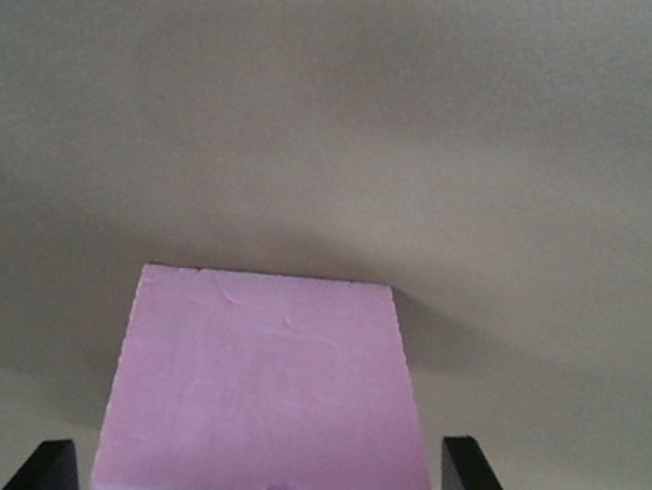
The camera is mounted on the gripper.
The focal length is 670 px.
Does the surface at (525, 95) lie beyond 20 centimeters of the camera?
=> No
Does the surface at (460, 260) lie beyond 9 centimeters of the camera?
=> Yes
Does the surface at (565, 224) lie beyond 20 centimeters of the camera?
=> No
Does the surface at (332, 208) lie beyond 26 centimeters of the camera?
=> No
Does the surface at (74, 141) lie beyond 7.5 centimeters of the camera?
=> Yes
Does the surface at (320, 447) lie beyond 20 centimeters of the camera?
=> No
